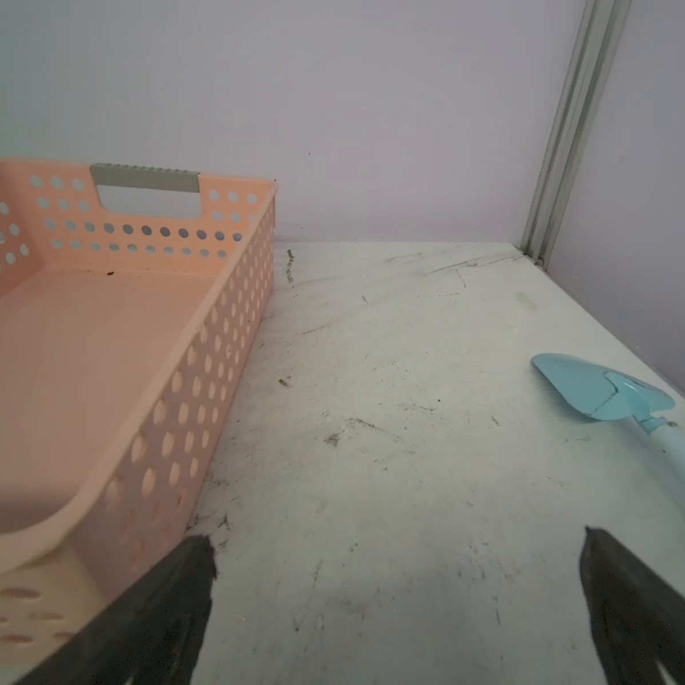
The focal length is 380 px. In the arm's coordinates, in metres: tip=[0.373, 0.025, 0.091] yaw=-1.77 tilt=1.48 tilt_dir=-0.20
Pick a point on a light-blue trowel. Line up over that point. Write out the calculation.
Light-blue trowel: pixel (615, 394)
Spot straight below the gripper: (371, 682)
Gap right in the image ~ 0.141 m
Gap up in the image ~ 0.124 m
Image right, in the arm's axes = (cos(yaw), sin(yaw)) = (cos(-1.77), sin(-1.77)) = (-0.198, -0.980)
Image up, in the arm's axes = (-sin(yaw), cos(yaw)) = (0.980, -0.198)
Move = gap right * image right + gap up * image up = 0.141 * (-0.198, -0.980) + 0.124 * (0.980, -0.198) = (0.094, -0.163) m
New position = tip + move = (0.373, 0.025) + (0.094, -0.163) = (0.467, -0.138) m
Distance to move = sqrt(0.094**2 + (-0.163)**2) = 0.188 m
Lined up before moving (within 0.02 m)? 0.188 >= 0.02, so no
